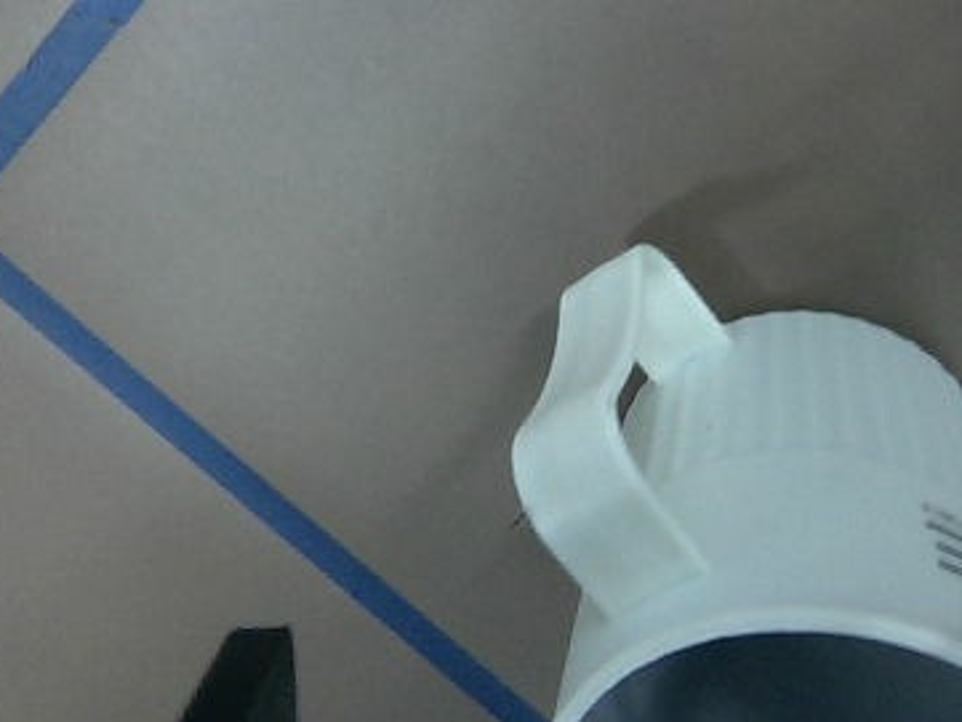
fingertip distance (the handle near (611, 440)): 29 mm.
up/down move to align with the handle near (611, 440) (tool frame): Up 25 mm.
